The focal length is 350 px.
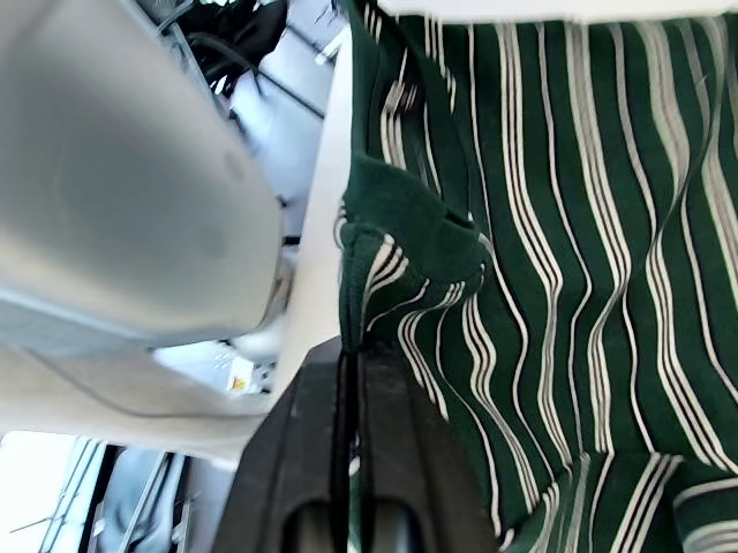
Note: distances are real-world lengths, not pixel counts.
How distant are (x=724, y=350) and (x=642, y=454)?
0.07 metres

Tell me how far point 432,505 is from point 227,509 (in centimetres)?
3.2

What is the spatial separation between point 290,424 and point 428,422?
2.5cm

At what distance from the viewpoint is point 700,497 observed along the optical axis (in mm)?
152

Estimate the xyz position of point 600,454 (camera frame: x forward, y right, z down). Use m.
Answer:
(0.182, 0.122, 0.080)

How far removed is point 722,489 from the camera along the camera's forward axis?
148mm

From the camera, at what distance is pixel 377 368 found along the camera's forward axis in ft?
0.24

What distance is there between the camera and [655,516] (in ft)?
0.55

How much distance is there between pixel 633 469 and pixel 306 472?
0.20m

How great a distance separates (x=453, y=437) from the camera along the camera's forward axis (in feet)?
0.21

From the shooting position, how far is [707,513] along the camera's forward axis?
0.474 feet

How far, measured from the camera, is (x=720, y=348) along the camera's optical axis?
177mm

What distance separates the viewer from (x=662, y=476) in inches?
6.73

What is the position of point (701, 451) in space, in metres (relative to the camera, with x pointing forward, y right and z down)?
(0.168, 0.164, 0.074)

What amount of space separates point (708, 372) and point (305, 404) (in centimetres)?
21.9

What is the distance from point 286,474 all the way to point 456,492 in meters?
0.03

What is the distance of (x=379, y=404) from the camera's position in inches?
2.59

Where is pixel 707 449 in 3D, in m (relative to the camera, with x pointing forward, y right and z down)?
(0.167, 0.166, 0.073)
